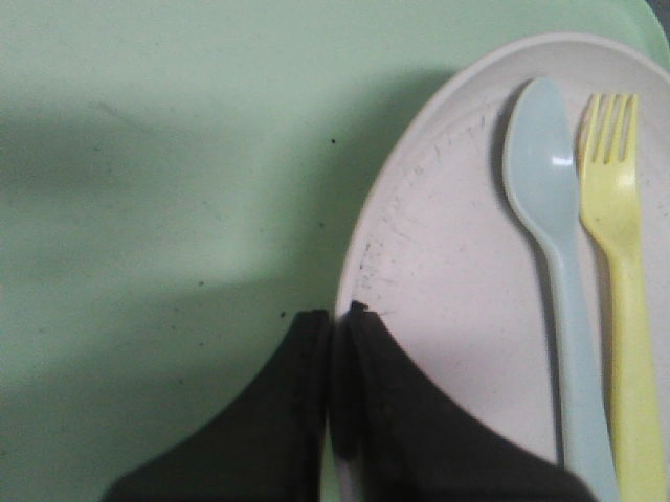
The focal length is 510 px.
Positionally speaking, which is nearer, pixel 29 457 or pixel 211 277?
pixel 29 457

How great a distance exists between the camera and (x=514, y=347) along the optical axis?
177mm

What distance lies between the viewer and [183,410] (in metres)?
0.141

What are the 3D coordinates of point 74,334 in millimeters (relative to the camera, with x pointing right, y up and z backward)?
(-67, -27, -133)

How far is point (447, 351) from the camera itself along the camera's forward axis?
6.39 inches

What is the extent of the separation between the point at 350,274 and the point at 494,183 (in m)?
0.076

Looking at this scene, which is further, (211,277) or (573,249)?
(573,249)

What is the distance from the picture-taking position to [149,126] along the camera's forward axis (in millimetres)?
154

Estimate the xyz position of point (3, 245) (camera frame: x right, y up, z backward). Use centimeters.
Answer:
(-8.3, -0.4, -12.9)

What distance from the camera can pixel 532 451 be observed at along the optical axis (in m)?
0.177

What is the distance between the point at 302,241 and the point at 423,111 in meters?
0.058

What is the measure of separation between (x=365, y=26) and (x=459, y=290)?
0.108m

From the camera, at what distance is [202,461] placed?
0.062 metres

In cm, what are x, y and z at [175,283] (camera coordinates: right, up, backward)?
(-4.6, -1.6, -14.8)

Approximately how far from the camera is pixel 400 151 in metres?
0.143

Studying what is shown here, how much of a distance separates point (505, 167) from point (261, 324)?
0.096 meters

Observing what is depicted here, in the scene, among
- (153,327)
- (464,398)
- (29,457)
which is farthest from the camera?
(464,398)

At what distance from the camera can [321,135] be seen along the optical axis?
18.2 cm

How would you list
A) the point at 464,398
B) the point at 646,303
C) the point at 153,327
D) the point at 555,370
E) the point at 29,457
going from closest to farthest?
the point at 29,457, the point at 153,327, the point at 464,398, the point at 555,370, the point at 646,303

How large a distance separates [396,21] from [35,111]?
137 mm

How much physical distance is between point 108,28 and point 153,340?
93 millimetres

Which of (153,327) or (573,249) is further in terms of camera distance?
(573,249)

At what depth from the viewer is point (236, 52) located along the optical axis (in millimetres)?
172
